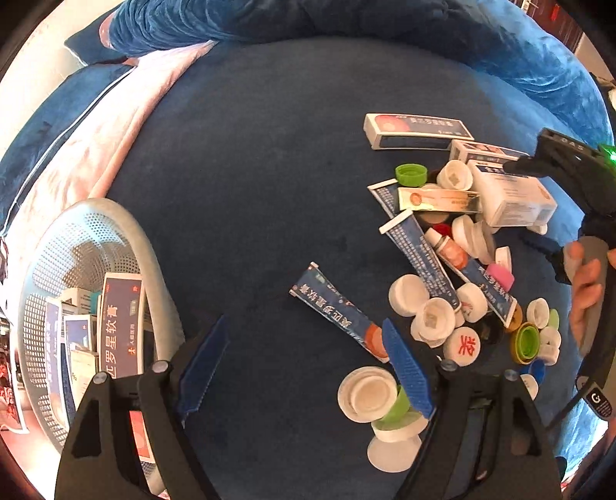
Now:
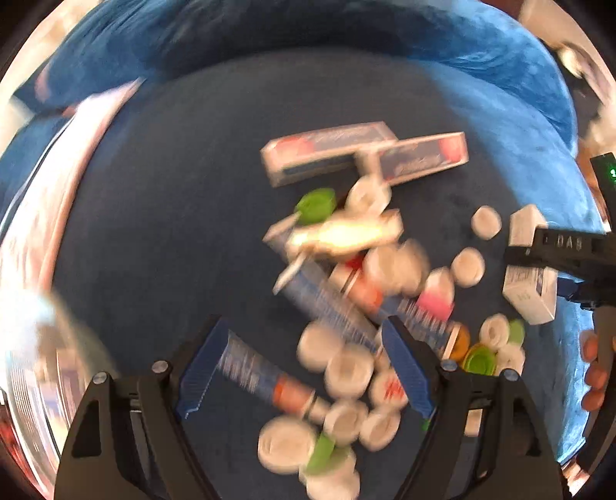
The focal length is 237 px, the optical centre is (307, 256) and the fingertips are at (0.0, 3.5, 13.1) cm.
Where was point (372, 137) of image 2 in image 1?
[454, 131]
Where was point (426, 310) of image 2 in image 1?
[495, 281]
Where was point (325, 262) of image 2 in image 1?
[418, 223]
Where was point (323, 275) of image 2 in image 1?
[421, 232]
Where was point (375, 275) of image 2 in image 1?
[461, 240]
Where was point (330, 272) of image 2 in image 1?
[426, 230]
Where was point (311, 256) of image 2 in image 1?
[413, 213]
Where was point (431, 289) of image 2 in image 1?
[499, 263]
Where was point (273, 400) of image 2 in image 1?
[364, 344]
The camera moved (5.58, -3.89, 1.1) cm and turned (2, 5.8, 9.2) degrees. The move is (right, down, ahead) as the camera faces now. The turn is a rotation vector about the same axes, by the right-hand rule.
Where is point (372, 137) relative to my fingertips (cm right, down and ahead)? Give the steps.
In image 1: (454, 131)
Lens distortion: too large to triangulate
Depth ≈ 21.5 cm
Right of the camera ≈ 6.7 cm
Down from the camera ≈ -12.2 cm
From the fingertips = (right, down, depth) - fingertips = (6.7, -12.2, 21.5) - (0.0, 3.5, 13.1) = (6.7, -15.7, 8.4) cm
Is that point where the fingertips would close? no
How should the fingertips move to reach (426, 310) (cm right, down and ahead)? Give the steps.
In image 1: (495, 281)
Lens distortion: too large to triangulate
Depth ≈ 15.4 cm
Right of the camera ≈ 8.7 cm
Down from the camera ≈ 4.0 cm
From the fingertips = (right, down, depth) - fingertips = (8.7, 4.0, 15.4) - (0.0, 3.5, 13.1) = (8.7, 0.5, 2.3) cm
Is that point where the fingertips would close? no
